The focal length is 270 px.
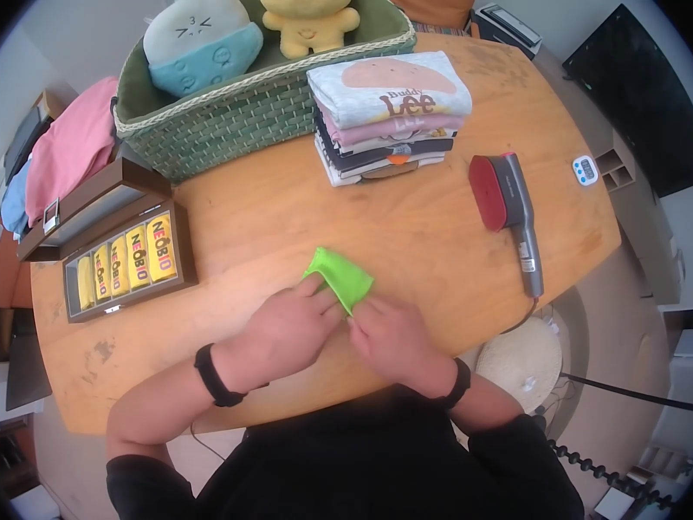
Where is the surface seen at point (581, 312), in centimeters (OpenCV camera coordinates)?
(159.0, 34.3, 123.9)

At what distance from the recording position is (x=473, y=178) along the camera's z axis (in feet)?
1.270

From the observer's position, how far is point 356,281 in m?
0.329

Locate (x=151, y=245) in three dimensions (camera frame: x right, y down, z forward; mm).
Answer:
(-279, -22, 305)

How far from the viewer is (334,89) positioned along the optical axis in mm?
225

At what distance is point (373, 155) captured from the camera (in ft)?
1.048

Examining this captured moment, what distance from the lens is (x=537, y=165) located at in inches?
17.30

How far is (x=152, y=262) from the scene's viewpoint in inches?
11.88

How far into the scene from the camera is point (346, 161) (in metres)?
0.318

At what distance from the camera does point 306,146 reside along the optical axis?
38.7 cm

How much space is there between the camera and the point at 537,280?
0.361 meters

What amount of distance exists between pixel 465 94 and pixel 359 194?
21.1 centimetres

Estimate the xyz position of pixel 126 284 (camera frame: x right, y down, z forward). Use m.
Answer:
(-0.331, 0.034, 0.296)

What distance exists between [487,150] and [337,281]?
1.244 ft

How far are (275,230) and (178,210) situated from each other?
15.1 centimetres
